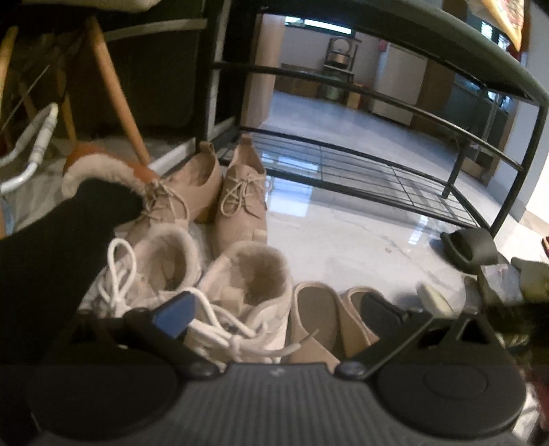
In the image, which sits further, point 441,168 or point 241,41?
point 441,168

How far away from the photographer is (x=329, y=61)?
7.798 feet

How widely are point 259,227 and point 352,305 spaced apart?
0.568ft

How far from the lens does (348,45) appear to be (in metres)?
2.33

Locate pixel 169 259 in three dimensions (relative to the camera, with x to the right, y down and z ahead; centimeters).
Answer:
(-11.6, 3.0, 25.2)

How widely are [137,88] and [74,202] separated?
48.2 centimetres

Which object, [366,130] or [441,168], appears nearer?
[441,168]

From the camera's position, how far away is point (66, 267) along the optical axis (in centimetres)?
20.2

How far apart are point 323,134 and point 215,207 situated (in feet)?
2.90

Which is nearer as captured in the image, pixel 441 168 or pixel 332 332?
pixel 332 332

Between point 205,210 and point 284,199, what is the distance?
21.2 centimetres

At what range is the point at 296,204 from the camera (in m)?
0.54

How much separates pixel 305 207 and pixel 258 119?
626 mm

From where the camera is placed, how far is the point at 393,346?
2.69 inches

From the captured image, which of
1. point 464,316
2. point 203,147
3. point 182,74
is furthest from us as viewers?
point 182,74

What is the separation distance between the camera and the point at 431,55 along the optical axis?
49.6cm

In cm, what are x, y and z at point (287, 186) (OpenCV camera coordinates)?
(2.0, -10.7, 59.9)

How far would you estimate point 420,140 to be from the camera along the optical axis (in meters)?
1.78

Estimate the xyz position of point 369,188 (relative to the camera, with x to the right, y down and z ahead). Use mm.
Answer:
(258, -121, 684)

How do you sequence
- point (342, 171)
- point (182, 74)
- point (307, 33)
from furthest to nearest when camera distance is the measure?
point (307, 33)
point (342, 171)
point (182, 74)

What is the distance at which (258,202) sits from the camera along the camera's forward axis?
38.8 cm

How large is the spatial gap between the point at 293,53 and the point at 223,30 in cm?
254.3

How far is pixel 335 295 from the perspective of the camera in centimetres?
32.8
